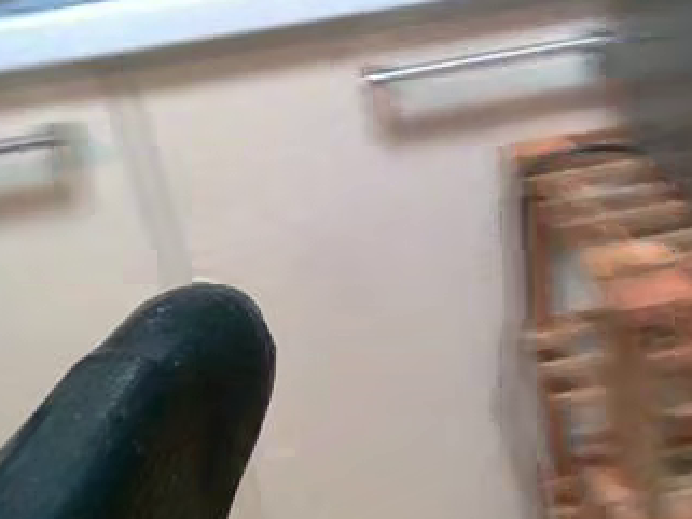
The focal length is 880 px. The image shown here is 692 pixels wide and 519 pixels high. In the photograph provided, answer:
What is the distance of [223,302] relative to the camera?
3.79 inches

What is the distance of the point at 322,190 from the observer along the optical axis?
29.47 inches

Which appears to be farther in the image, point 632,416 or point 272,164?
point 272,164

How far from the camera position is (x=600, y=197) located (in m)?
0.651

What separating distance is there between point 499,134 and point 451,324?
0.622 ft

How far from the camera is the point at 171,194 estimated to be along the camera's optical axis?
2.417 ft

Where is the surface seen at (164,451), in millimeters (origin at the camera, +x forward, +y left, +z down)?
(77, 15, 16)

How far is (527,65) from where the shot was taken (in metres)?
0.717

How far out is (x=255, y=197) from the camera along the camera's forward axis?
0.745 m

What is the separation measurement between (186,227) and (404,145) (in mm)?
192

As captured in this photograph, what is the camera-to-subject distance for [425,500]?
36.07 inches

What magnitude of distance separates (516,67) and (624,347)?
29.5cm

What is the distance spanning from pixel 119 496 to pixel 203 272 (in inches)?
27.93

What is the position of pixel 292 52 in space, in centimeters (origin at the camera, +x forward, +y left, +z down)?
(69.6, 4.0, -16.1)

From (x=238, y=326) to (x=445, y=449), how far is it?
32.35 inches

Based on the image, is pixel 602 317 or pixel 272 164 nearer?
pixel 602 317

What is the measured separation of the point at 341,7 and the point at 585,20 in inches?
7.94

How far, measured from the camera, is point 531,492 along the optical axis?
930mm

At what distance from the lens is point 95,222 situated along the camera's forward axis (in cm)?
74.1

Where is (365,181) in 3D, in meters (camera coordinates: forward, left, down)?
(0.749, -0.018, -0.066)

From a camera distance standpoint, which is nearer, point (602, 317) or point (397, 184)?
point (602, 317)
